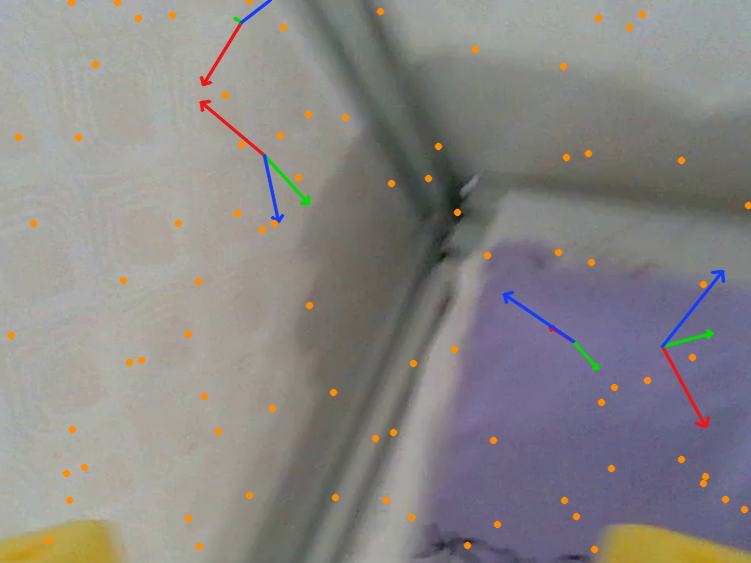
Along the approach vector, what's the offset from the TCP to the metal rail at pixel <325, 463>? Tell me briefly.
23.6 centimetres from the fingertips.
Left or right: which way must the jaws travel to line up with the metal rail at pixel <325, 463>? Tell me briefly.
I'd say left.
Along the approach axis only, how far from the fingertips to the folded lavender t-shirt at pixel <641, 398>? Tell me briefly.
Looks like 12.1 centimetres.
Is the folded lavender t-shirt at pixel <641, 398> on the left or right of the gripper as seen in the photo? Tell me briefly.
The folded lavender t-shirt at pixel <641, 398>? right.
